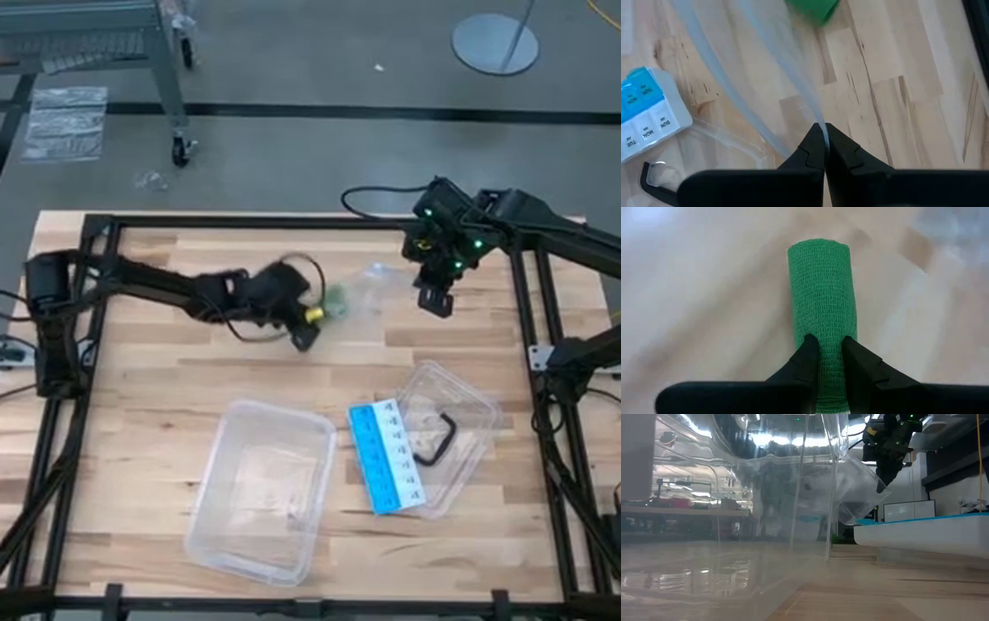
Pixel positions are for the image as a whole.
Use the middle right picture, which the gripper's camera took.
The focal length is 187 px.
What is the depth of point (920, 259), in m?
0.201
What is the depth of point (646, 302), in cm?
12.7
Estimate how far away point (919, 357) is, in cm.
15.6
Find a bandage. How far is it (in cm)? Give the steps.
Pixel: (822, 305)
Opposite edges: (794, 329), (856, 324)
Apparent span = sqrt((856 - 794)**2 + (329 - 324)**2) = 62 px
Real span ~ 3.8 cm
Distance = focal length * real span / apparent span = 187 * 3.8 / 62 = 11.5 cm
